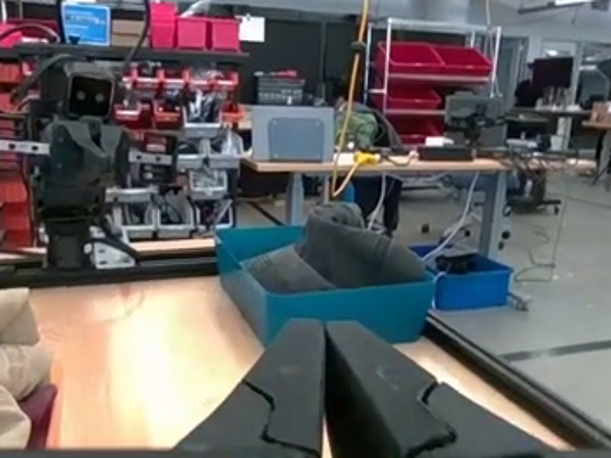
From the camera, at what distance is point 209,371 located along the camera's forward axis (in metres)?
0.512

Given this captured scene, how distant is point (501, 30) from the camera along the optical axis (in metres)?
5.112

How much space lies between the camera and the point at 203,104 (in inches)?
87.23

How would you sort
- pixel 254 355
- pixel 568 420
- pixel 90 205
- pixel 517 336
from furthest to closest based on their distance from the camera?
pixel 517 336 → pixel 90 205 → pixel 254 355 → pixel 568 420

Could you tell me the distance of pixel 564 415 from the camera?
0.447 m

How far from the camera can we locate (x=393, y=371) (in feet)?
0.261

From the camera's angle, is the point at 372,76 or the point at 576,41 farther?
the point at 576,41

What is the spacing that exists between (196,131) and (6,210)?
3.090 feet

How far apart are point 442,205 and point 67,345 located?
4.134m

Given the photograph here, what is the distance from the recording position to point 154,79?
2.135 m

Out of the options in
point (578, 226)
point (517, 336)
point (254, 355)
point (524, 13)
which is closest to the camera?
point (254, 355)

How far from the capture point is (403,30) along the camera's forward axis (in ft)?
16.270

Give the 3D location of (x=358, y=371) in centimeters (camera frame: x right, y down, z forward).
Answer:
(0.7, 2.0, 8.0)

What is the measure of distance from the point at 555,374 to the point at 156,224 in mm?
1695

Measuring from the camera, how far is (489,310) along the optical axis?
2904 millimetres

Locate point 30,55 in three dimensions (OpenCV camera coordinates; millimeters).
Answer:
(-984, -623, 1962)

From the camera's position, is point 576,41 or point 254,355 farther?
point 576,41

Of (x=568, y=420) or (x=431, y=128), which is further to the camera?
(x=431, y=128)

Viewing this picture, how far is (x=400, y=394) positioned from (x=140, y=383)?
454 millimetres

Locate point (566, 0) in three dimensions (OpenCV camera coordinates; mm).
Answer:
(2271, -2000, 5136)

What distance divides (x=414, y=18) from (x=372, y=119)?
7.247 ft

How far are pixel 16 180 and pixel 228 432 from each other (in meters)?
2.594

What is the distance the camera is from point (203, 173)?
2.270m
